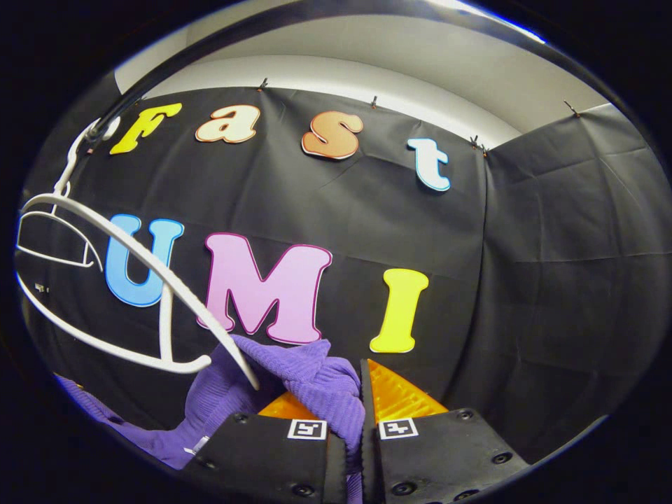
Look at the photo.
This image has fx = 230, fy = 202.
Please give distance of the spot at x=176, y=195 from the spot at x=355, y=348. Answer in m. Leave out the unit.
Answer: 0.774
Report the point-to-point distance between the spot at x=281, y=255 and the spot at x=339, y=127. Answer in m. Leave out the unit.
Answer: 0.572
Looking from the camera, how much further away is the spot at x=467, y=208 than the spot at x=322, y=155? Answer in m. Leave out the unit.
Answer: 0.136
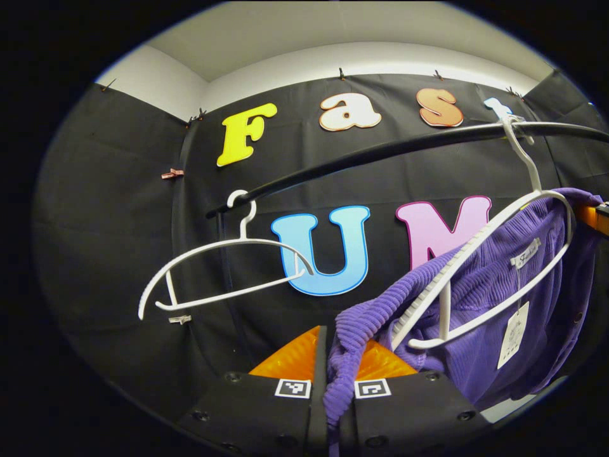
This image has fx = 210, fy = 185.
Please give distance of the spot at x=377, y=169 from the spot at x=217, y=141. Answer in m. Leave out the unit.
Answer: 0.743
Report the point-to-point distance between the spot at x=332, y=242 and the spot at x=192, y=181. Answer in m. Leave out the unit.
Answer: 0.723
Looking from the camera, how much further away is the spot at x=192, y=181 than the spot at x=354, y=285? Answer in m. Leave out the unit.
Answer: 0.289
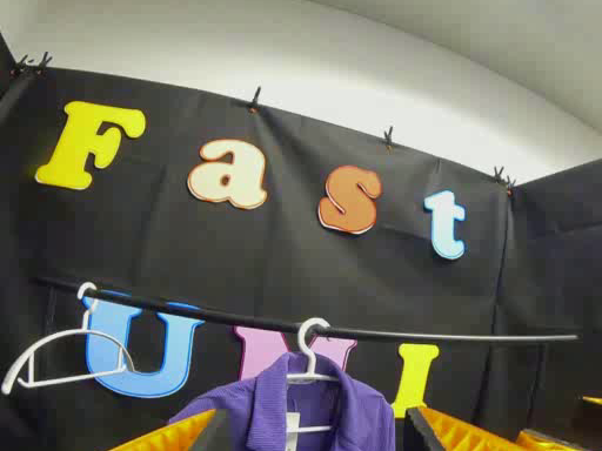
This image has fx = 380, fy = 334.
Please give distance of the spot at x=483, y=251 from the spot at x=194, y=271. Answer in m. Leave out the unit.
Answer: 0.968
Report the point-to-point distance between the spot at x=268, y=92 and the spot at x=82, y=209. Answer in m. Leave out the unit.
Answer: 0.776
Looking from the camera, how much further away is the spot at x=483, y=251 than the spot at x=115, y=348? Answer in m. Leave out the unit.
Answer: 0.425
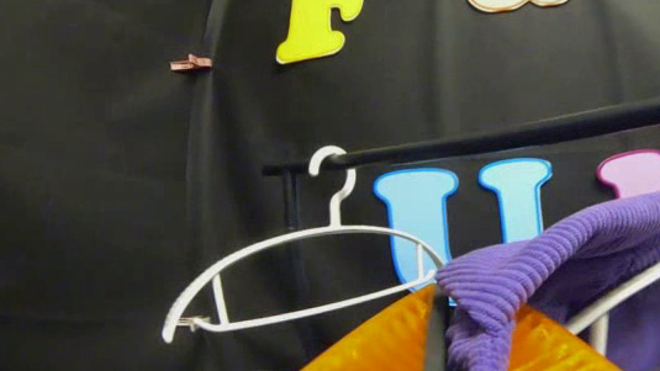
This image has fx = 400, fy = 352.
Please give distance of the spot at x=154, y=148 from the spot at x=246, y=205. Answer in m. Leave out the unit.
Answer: 0.268
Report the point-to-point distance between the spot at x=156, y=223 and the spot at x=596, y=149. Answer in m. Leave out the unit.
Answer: 0.910
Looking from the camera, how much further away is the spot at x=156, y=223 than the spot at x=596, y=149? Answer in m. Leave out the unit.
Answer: 0.339
